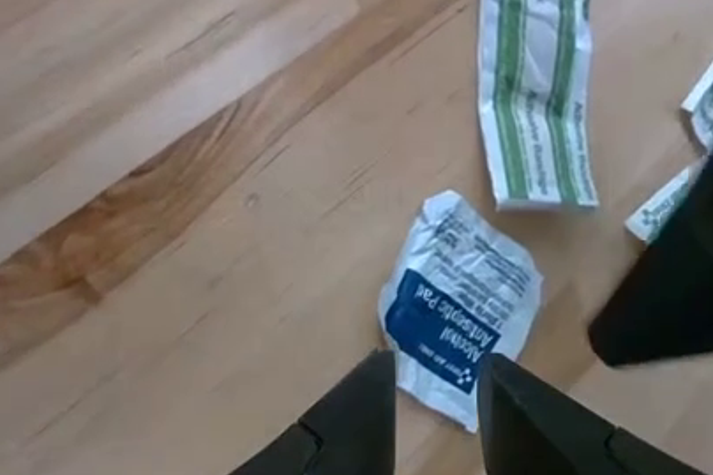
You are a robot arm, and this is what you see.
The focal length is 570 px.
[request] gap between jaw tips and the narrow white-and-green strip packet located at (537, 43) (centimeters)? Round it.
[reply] Approximately 10 centimeters.
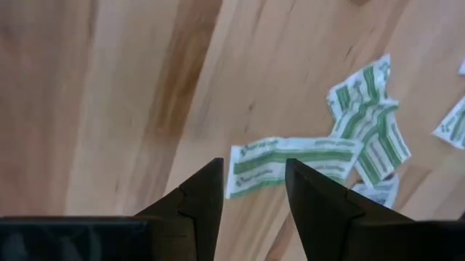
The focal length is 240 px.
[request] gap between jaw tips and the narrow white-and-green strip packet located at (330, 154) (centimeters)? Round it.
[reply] Approximately 7 centimeters.
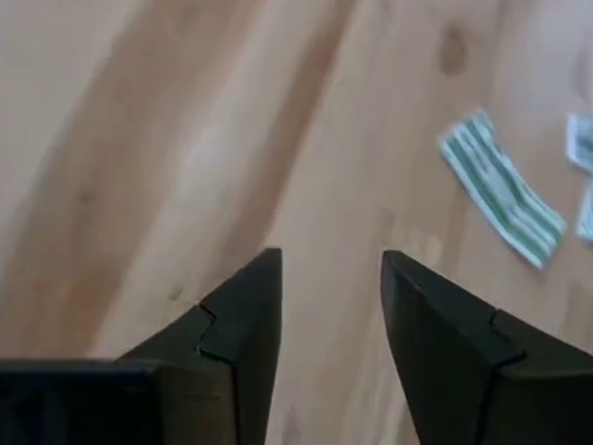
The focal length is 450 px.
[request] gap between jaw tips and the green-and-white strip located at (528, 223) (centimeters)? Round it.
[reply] Approximately 19 centimeters.
